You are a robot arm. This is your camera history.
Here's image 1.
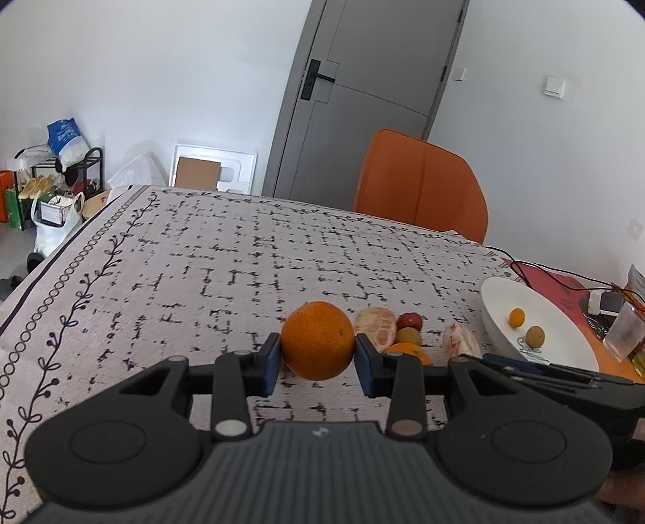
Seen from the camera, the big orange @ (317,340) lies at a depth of 12.9 centimeters.
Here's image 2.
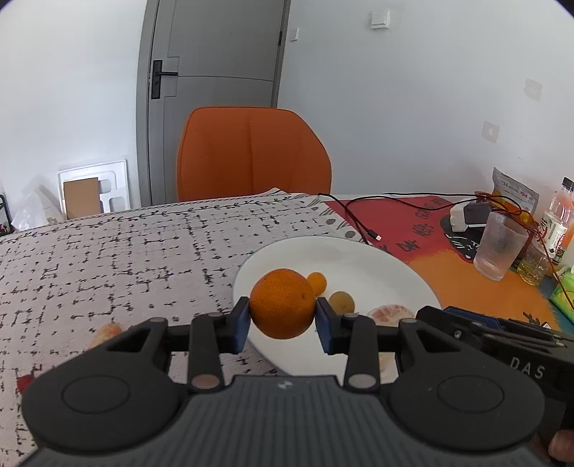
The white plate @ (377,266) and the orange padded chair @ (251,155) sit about 56.4 centimeters from each other.
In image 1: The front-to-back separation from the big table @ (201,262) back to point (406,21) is 93.0 centimeters.
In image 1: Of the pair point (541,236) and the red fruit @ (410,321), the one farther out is point (541,236).
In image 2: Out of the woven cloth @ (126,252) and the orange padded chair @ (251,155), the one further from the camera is the orange padded chair.
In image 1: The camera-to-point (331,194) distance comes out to 173.6 centimeters.
